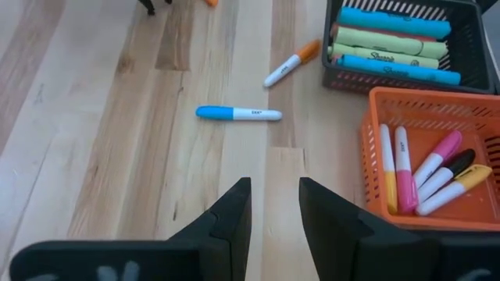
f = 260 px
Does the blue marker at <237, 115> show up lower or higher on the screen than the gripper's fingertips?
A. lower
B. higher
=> B
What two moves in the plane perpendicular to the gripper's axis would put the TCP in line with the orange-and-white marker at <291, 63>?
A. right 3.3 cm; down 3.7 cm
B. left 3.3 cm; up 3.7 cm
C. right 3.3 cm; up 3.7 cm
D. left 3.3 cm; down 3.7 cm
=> C
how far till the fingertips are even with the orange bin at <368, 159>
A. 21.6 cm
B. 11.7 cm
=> B
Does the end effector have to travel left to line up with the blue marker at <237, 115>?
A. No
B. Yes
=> B
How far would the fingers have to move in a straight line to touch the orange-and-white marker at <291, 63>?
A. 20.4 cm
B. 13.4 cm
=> A
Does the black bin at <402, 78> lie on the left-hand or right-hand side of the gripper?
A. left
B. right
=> B
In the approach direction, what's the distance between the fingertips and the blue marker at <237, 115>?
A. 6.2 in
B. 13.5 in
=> A
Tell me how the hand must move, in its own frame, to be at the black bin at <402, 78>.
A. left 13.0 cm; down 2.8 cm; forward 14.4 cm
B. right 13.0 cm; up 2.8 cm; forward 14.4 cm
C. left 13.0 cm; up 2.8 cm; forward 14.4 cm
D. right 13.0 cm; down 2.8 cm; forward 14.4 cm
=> B
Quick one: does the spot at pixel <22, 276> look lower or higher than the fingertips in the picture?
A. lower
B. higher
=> A
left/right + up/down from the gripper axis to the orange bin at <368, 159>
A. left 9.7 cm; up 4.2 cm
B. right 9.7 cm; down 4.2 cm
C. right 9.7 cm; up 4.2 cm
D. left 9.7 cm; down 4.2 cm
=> B
